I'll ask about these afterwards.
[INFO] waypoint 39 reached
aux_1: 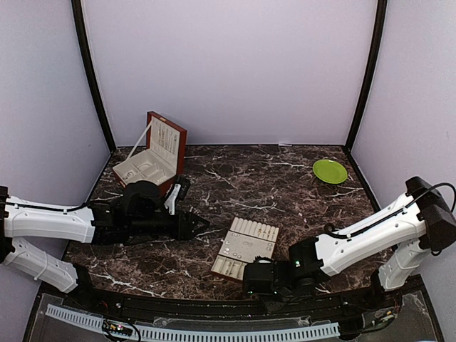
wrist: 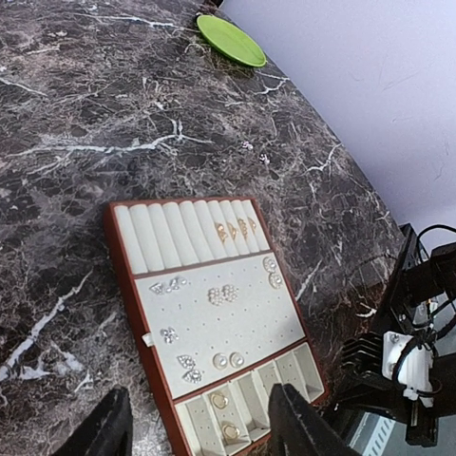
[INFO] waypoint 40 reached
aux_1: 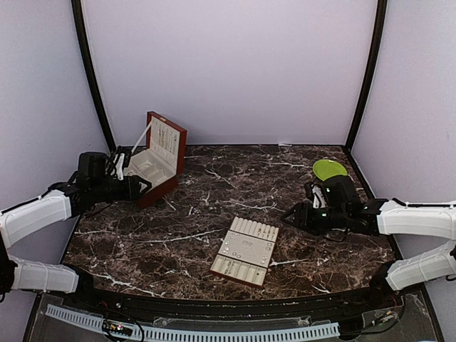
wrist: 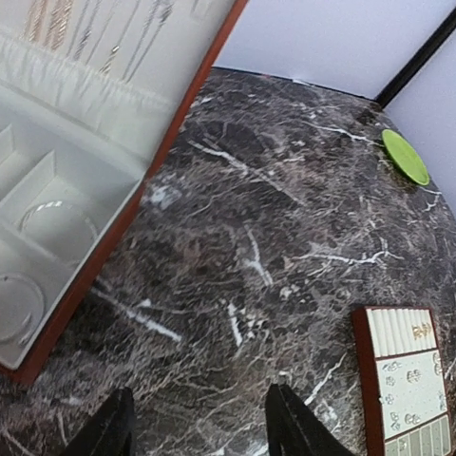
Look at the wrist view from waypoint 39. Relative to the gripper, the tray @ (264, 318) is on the right.
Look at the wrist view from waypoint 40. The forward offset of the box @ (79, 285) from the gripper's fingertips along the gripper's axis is 11.3 cm.
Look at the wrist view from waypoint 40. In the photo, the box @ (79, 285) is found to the left of the gripper.
